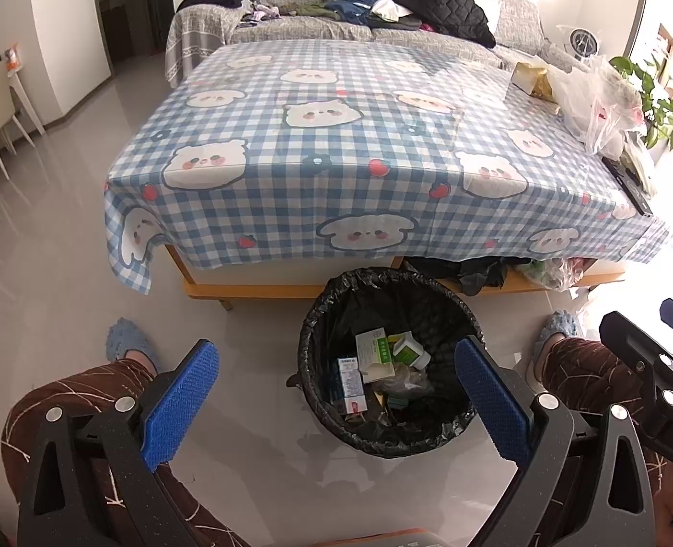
Give the 3D distance separating pixel column 511, row 165 and pixel column 537, row 287. (in mm)
=> 379 mm.
Can you tell me whether pixel column 452, row 27 or pixel column 537, row 287 is closer to the camera?
=> Pixel column 537, row 287.
I need to know which of pixel column 439, row 353 and pixel column 511, row 165 is farther from the camera.
=> Pixel column 439, row 353.
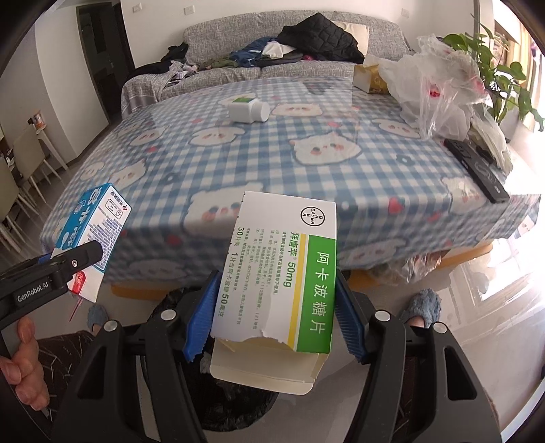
Give the 3D distance separating pixel column 291, row 51 and pixel column 201, row 159. (in mm)
=> 1292 mm.
Can you tell me whether pixel column 245, row 148 or pixel column 197, row 315 is closer to the camera?
=> Pixel column 197, row 315.
I need to know which of pixel column 201, row 159 and pixel column 123, row 314 is farther from the camera.
=> Pixel column 123, row 314.
